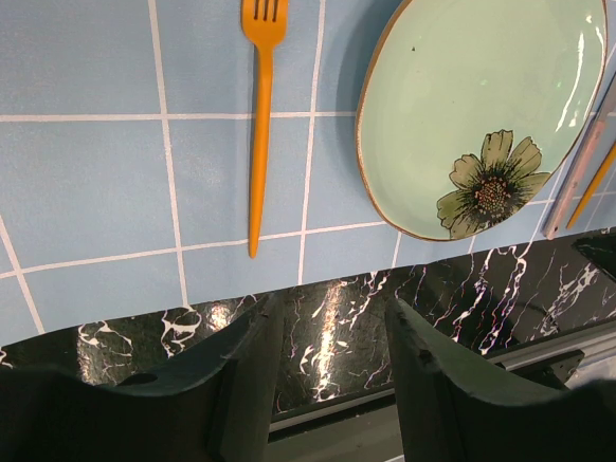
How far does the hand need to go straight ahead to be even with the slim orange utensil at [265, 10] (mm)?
Approximately 140 mm.
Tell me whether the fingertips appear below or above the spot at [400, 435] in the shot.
Above.
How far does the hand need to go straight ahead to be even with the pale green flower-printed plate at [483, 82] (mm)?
Approximately 182 mm.
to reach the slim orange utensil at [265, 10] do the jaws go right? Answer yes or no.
No.
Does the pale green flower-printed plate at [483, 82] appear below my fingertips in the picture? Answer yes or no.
No.
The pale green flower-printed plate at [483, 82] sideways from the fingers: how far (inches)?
Right: 3.8 in.
